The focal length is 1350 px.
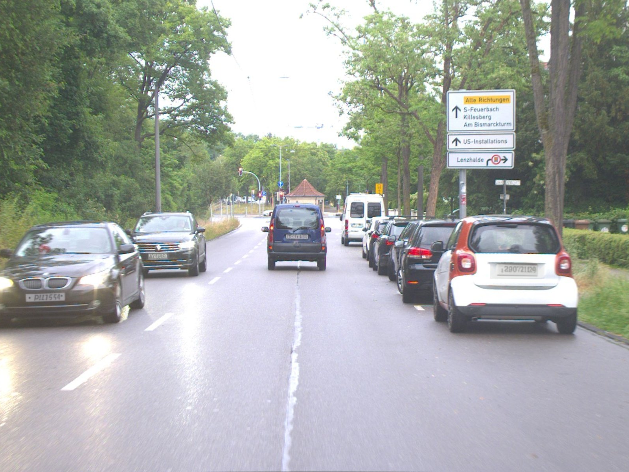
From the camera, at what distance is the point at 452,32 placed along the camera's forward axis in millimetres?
51899

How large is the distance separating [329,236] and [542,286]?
1887 centimetres

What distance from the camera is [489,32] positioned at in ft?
171

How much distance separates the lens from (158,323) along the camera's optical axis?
18.5 metres

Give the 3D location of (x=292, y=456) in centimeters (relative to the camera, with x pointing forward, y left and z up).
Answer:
(855, 14, -139)

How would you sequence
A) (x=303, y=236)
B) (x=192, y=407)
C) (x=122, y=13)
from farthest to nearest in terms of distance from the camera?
(x=122, y=13), (x=303, y=236), (x=192, y=407)

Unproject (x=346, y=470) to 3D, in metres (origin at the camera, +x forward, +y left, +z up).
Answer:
(7.96, -0.19, -1.38)

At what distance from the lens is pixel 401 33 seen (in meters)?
53.4

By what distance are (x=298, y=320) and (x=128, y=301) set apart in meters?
2.43

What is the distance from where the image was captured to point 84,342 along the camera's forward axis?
16.1 m

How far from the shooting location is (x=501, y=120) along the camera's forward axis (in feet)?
128

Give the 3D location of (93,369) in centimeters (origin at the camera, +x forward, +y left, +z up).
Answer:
(1306, 214, -129)

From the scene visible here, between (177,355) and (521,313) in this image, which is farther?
(521,313)

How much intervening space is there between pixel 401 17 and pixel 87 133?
58.5 feet

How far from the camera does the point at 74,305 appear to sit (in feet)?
62.5

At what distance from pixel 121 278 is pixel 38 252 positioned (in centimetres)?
195

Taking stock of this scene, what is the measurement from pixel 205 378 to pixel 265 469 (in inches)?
178

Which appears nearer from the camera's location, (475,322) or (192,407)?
(192,407)

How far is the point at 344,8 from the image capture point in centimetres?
6060

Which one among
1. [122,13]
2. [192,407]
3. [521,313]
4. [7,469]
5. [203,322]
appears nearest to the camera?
[7,469]

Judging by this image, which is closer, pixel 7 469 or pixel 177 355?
pixel 7 469

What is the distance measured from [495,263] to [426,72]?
4232cm

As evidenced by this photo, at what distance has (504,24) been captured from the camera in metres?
59.3
